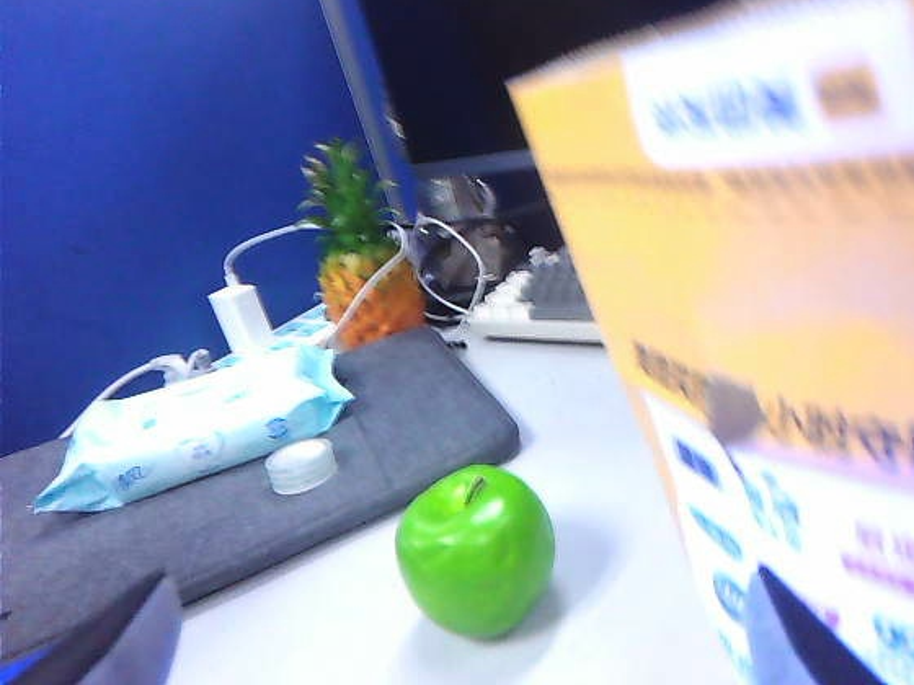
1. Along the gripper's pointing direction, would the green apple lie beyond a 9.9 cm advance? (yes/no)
yes
